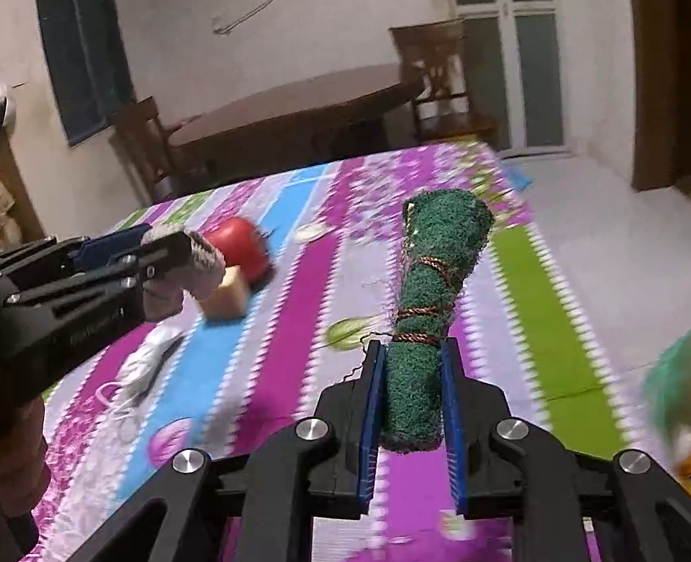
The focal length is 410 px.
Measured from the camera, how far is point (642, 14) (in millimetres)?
1221

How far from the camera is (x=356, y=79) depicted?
64.96 inches

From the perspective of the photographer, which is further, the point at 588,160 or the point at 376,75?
the point at 588,160

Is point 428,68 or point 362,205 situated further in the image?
point 428,68

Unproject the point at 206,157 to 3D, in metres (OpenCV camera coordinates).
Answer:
(-0.516, -0.433, 1.369)

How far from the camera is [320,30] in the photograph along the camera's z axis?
6.716 ft

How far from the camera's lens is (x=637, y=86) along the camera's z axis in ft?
4.818

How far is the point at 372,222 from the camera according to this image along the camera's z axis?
48.2 centimetres

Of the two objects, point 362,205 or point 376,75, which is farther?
point 376,75

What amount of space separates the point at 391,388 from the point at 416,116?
229.5cm

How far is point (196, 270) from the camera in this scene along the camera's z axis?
226 mm

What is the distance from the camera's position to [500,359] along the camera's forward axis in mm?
261

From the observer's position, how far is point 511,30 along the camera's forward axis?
1.957m

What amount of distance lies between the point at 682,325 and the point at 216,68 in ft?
9.003

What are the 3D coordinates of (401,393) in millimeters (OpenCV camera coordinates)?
(15, 31, 109)

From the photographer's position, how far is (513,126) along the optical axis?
2309 mm

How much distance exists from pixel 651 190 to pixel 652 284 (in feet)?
2.915

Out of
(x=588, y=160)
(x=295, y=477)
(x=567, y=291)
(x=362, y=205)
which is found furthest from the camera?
(x=588, y=160)

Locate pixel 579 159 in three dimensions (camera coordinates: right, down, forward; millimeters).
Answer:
(1494, -776, 2227)

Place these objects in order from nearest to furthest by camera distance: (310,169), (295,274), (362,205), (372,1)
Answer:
(295,274)
(362,205)
(310,169)
(372,1)

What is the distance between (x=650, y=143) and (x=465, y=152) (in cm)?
176.4

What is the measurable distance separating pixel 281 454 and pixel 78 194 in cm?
206.8

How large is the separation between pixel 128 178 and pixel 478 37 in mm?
2206
